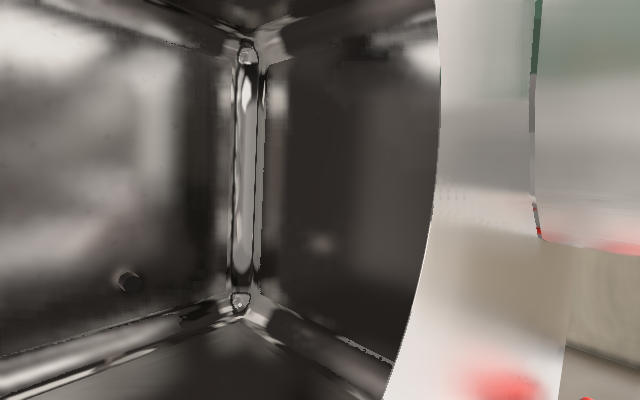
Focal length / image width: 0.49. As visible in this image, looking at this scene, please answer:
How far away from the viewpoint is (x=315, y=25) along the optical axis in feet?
0.734

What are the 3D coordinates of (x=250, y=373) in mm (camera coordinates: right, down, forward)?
(-46, 114, 213)

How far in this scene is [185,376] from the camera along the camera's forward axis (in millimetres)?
206

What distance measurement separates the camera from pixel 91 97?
203mm

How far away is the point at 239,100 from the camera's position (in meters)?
0.278

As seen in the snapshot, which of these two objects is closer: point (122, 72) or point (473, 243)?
point (473, 243)

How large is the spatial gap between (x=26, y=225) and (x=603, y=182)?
0.826 ft

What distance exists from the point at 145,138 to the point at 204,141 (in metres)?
0.044

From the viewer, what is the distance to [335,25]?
21.5cm

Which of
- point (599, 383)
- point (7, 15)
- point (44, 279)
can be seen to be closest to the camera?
point (7, 15)

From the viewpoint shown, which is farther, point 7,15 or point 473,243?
point 7,15

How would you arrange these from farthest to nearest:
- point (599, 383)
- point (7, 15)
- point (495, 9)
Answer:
1. point (599, 383)
2. point (7, 15)
3. point (495, 9)

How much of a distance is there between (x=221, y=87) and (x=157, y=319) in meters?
0.190

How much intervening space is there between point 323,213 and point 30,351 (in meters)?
0.198

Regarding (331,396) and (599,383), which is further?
(599,383)

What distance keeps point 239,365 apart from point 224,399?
32mm

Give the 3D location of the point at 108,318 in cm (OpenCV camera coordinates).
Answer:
(-14.6, 8.2, 22.3)

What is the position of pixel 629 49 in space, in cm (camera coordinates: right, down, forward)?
(2.9, -1.4, 3.0)

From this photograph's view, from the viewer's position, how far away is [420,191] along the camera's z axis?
184 mm

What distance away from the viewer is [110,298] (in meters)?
0.223

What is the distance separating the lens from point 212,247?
0.276m

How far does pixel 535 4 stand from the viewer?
31 millimetres
